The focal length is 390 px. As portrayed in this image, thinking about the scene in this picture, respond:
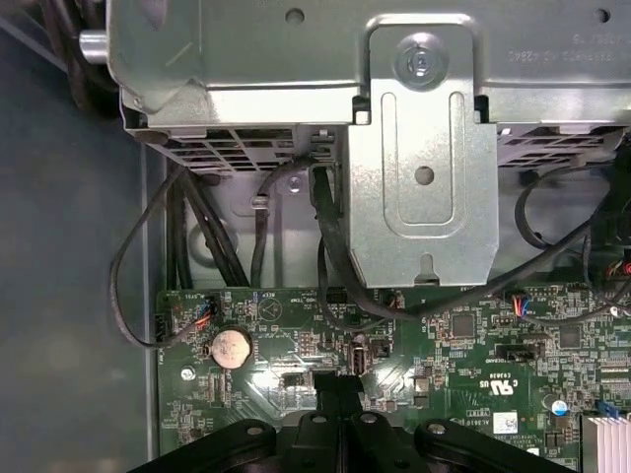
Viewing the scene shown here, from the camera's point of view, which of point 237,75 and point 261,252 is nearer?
point 237,75

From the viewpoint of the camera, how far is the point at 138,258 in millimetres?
195

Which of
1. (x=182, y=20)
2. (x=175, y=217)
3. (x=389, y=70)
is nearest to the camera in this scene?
(x=182, y=20)

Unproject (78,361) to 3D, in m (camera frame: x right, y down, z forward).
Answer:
(-0.089, 0.045, 0.144)

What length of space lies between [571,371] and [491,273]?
67 millimetres

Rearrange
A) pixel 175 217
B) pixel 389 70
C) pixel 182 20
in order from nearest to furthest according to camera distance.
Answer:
pixel 182 20 < pixel 389 70 < pixel 175 217

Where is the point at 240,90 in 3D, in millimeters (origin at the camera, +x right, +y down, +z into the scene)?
(-25, -50, 127)

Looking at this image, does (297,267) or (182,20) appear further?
(297,267)

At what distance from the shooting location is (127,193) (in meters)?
0.185

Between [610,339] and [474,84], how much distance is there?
0.173 m

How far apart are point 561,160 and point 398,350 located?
0.128 metres

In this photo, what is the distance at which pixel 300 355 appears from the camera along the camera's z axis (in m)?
0.210

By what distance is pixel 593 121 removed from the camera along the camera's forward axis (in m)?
0.131

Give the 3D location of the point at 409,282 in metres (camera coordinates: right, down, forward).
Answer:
(0.031, 0.013, 0.127)

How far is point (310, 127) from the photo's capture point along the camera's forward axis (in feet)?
0.436

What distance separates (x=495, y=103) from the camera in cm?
12.9

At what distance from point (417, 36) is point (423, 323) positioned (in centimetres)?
14.2

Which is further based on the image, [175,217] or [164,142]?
[175,217]

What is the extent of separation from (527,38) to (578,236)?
109mm

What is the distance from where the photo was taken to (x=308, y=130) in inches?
5.34

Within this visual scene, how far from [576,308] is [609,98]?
0.126 metres

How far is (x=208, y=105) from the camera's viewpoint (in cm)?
12.8

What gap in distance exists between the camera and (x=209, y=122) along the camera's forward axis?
0.128 m
